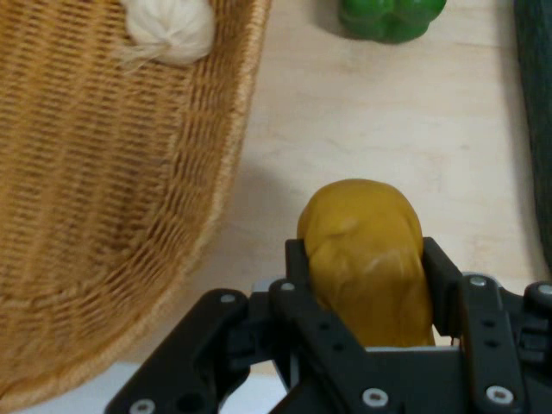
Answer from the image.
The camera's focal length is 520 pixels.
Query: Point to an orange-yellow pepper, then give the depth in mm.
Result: 370,260, 167 mm
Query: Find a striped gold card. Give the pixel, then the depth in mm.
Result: I don't see the striped gold card anywhere in the frame.
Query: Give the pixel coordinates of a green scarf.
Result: I can't answer that: there isn't a green scarf in the photo.
